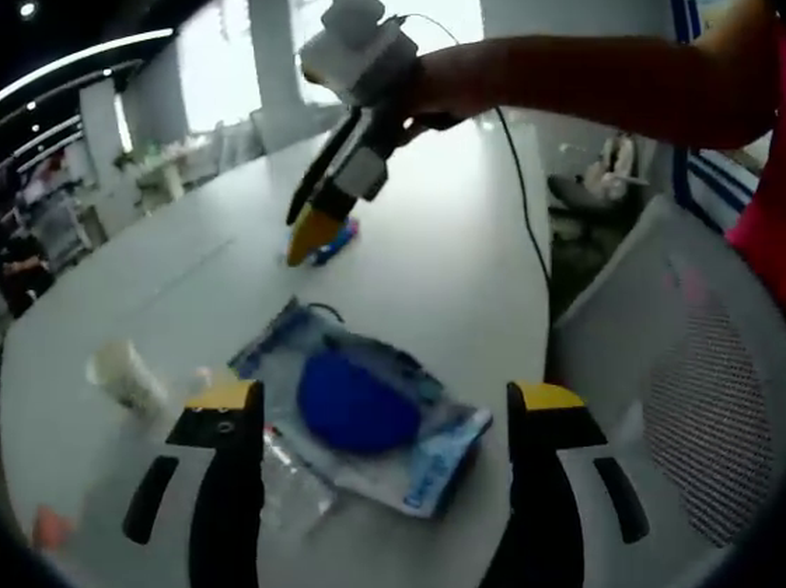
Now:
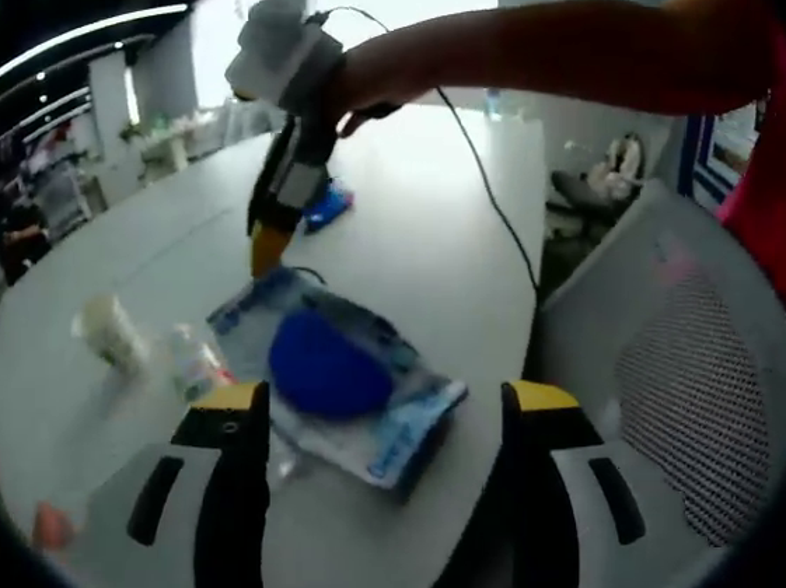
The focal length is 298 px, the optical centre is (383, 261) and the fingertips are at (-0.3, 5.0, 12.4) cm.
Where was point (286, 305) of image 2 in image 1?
[307, 346]
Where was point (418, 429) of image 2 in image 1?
[449, 459]
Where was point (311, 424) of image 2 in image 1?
[346, 461]
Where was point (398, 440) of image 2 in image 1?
[430, 471]
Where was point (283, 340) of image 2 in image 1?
[309, 381]
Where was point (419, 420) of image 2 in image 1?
[450, 451]
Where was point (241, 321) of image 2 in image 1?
[263, 363]
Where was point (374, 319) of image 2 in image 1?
[397, 354]
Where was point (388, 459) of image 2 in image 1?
[423, 490]
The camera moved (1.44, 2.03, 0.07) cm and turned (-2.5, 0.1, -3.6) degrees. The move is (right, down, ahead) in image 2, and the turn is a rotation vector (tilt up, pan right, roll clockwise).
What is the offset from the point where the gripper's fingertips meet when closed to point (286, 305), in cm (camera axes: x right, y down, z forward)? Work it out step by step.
Match in image 1: (307, 346)
Lens distortion: too large to triangulate
Depth ≈ 26.3 cm
Right of the camera ≈ -9.0 cm
Down from the camera ≈ 4.1 cm
Offset = (right, down, depth) - fingertips = (-9.0, 4.1, 26.3) - (-0.3, 5.0, 12.4) = (-8.7, -0.9, 13.9) cm
If I closed now, would that point be between the fingertips? no
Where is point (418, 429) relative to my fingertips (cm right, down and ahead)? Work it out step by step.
Match in image 1: (449, 459)
Lens distortion: too large to triangulate
Depth ≈ 18.2 cm
Right of the camera ≈ 2.4 cm
Down from the camera ≈ 11.7 cm
Offset = (right, down, depth) - fingertips = (2.4, 11.7, 18.2) - (-0.3, 5.0, 12.4) = (2.7, 6.7, 5.8) cm
If I closed now, would that point be between the fingertips? no
